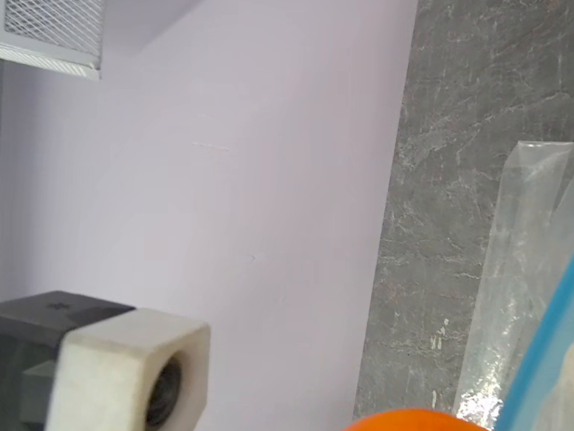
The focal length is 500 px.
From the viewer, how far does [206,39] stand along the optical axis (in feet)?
1.882

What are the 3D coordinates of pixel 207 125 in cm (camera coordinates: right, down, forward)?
(-7.5, -8.8, 58.4)

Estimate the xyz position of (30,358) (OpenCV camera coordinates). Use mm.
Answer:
(-53, 30, 124)

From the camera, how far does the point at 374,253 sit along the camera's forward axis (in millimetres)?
639

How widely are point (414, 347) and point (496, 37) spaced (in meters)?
0.273

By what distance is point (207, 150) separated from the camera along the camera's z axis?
0.588 m

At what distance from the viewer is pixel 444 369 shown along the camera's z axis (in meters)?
0.414

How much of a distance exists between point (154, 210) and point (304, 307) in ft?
0.655

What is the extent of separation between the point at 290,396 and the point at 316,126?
1.054 ft

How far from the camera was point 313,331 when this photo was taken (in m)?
0.640

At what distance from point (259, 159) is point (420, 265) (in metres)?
0.226

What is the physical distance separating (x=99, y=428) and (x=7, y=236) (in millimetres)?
489

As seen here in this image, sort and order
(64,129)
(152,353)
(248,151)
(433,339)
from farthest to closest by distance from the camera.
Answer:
(248,151), (64,129), (433,339), (152,353)

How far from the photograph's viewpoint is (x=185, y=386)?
5.38 inches

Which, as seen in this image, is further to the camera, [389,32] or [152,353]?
[389,32]

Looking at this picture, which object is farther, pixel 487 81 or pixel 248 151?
pixel 248 151

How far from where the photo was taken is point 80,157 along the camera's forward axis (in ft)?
1.850

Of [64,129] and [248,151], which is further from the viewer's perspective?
[248,151]

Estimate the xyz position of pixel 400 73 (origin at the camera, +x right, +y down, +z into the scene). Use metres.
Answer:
(0.144, -0.164, 0.618)

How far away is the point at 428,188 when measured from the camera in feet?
1.564

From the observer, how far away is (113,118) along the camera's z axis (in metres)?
0.566

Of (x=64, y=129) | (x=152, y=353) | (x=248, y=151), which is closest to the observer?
(x=152, y=353)

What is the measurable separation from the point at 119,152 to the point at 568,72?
1.431 ft
